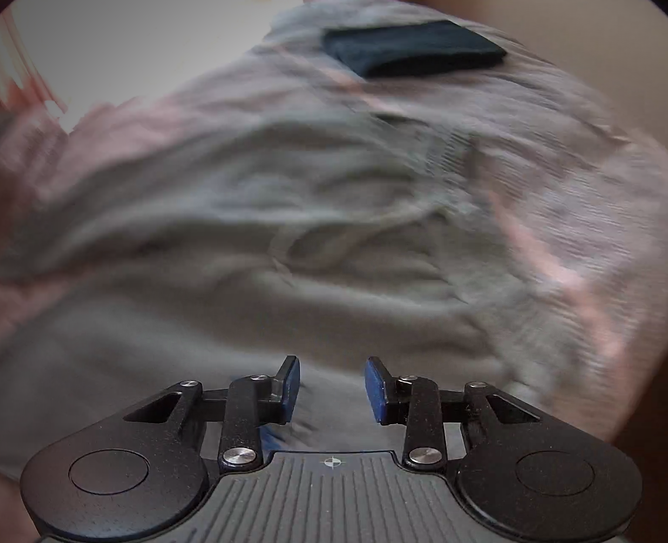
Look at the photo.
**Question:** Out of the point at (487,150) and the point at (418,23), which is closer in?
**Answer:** the point at (487,150)

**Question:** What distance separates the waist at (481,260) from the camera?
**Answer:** 21.8 cm

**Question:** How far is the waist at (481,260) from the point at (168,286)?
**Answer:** 24.7 cm

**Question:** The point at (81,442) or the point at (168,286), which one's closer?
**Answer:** the point at (81,442)

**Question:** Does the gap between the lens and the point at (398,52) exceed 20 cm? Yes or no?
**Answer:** yes

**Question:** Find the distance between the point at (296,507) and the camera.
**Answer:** 4.3 cm

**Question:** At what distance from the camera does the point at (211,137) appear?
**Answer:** 43.0 cm

